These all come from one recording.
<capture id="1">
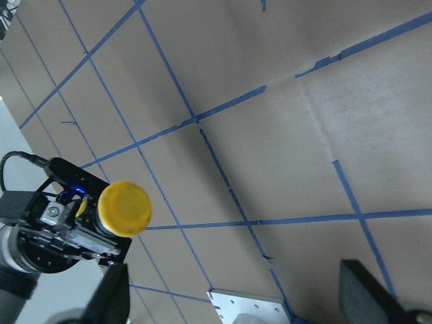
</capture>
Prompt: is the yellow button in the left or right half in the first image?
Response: Left.

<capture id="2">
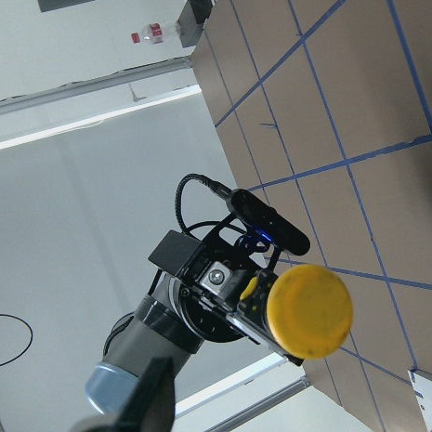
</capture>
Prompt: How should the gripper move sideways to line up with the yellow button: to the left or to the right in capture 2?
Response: Right.

